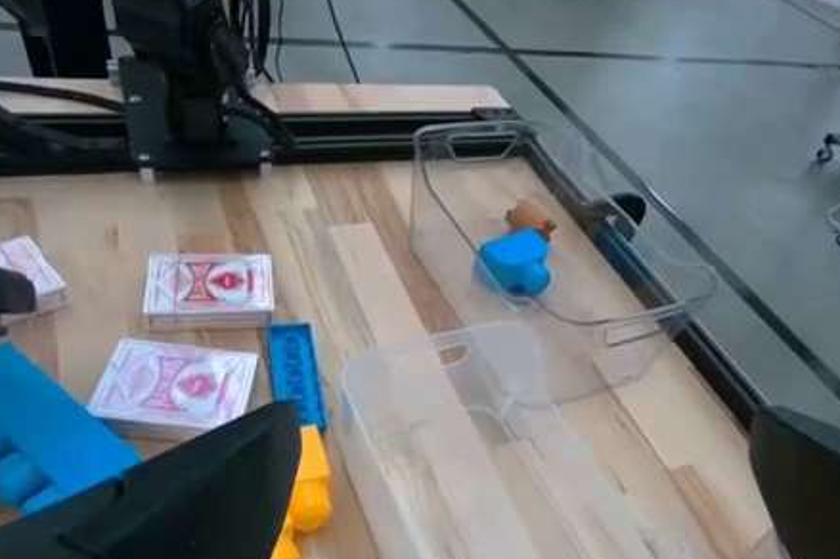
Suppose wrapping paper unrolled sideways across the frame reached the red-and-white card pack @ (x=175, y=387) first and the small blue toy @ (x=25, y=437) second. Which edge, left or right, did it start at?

right

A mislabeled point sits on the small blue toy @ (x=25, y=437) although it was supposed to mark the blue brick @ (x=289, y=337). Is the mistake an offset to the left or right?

left

